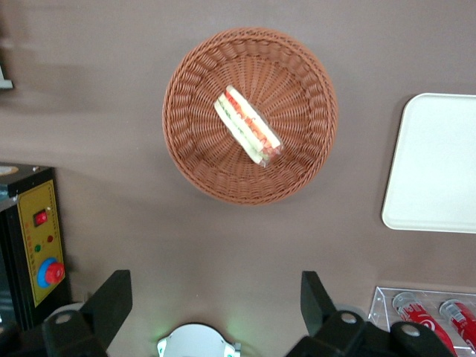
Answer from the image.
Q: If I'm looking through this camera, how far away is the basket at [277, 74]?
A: Roughly 49.7 cm.
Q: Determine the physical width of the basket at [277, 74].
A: I'd put it at 28.9 cm.
